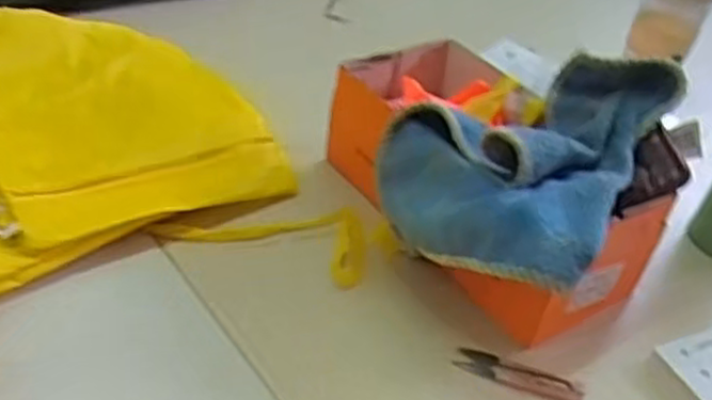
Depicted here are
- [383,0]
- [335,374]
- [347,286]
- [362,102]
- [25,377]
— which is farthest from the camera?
[383,0]

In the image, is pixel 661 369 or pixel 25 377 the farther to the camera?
pixel 661 369

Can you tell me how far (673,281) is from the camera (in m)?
0.83

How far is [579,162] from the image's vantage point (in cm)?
66.7

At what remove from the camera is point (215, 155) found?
0.78 m

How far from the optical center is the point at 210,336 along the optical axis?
25.27 inches

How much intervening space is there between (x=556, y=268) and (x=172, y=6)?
2.368 ft

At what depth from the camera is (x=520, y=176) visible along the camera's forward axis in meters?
0.64

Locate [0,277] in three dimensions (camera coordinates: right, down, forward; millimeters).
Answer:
(-282, 62, 630)

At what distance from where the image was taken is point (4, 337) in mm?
595

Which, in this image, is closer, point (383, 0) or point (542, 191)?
point (542, 191)

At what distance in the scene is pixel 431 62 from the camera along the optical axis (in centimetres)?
85.8

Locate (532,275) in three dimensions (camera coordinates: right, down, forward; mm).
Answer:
(129, 56, 590)

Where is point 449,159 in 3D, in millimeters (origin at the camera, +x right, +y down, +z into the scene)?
(79, -34, 671)

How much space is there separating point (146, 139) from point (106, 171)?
0.206 ft

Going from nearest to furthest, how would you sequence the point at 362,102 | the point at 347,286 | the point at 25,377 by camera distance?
1. the point at 25,377
2. the point at 347,286
3. the point at 362,102

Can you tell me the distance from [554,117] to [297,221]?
0.26 metres

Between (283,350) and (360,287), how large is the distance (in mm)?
96

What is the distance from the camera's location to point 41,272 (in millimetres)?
651

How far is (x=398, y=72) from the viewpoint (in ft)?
2.73

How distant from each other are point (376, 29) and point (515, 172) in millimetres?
560

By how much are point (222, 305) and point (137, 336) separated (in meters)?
0.08

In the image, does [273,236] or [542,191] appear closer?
[542,191]
